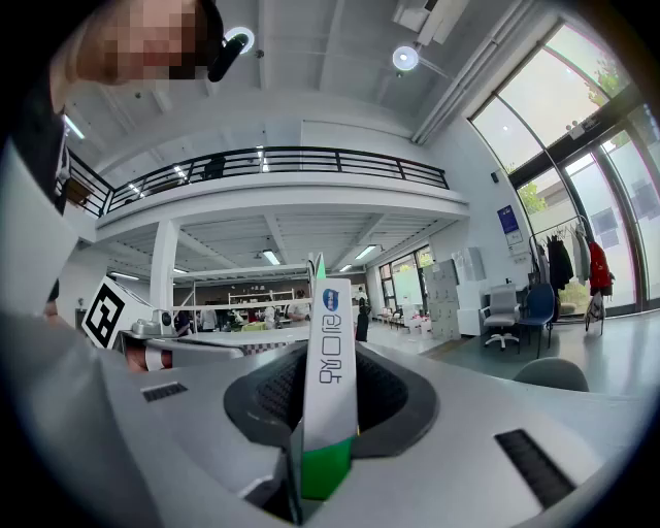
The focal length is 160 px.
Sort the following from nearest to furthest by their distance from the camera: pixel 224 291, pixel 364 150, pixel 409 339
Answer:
1. pixel 364 150
2. pixel 409 339
3. pixel 224 291

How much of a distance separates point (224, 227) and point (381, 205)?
2793 millimetres

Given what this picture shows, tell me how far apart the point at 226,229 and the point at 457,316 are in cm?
501.3

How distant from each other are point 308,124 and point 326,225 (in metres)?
2.50

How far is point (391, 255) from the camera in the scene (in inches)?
211.34

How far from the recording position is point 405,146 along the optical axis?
322.2cm

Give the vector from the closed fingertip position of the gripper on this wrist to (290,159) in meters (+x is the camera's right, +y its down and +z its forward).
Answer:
(-0.734, -1.862, 2.210)

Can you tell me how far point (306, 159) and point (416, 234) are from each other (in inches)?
140.51

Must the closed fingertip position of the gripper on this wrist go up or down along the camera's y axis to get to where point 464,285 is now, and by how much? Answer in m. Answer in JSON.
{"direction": "down", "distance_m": 0.353}

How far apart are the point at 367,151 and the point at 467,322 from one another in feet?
13.46

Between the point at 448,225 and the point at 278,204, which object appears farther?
the point at 448,225

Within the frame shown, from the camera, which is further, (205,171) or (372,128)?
(372,128)

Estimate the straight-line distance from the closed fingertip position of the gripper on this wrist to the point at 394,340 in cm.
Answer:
452.5

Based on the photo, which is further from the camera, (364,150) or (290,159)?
(364,150)

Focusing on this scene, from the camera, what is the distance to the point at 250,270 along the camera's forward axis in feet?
5.66

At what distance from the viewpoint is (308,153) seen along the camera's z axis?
8.079 ft

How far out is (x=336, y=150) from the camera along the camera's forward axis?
2.49m

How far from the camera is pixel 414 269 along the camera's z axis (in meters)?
4.95

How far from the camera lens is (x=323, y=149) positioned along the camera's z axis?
8.014 ft

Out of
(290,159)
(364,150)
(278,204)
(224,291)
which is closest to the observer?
(278,204)

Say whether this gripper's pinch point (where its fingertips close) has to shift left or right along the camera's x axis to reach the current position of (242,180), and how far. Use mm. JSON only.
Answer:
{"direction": "left", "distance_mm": 1184}

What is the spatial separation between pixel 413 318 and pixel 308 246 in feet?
12.67

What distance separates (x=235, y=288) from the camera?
536.8cm

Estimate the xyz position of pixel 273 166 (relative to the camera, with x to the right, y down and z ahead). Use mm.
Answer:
(-992, -1631, 2237)

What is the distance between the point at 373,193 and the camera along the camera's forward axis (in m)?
2.19

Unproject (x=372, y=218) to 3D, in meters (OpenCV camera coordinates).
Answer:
(0.775, -0.913, 2.932)

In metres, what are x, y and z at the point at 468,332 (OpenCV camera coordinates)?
(2.640, 1.333, 2.308)
